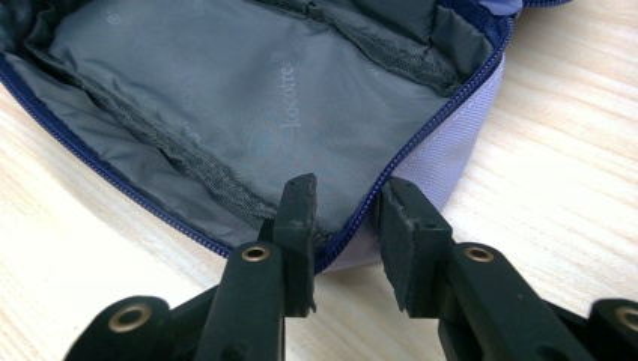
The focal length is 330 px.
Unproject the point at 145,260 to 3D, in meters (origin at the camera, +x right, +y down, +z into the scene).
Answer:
(-0.071, 0.033, 0.133)

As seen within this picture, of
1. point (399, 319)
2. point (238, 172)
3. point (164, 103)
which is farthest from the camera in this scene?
point (164, 103)

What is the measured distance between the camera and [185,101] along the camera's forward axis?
0.536 feet

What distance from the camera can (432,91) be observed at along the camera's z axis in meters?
0.147

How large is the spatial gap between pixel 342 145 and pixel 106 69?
0.455 ft

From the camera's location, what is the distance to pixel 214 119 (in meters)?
0.157

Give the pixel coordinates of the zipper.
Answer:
[429,128]

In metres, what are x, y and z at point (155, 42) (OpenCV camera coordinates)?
(-0.090, -0.076, 0.180)

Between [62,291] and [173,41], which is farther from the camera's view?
[173,41]

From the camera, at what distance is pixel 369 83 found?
154 mm

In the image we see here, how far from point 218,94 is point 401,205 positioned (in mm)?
118

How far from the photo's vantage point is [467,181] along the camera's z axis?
0.442 feet

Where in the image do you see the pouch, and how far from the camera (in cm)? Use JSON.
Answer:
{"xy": [249, 97], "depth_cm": 16.1}

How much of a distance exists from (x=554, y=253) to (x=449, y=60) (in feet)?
0.298

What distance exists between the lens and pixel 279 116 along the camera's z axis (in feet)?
0.497

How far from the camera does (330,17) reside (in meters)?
0.169

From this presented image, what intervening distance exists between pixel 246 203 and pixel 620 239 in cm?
14.1

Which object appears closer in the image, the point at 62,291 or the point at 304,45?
the point at 62,291

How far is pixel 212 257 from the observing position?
12.4cm
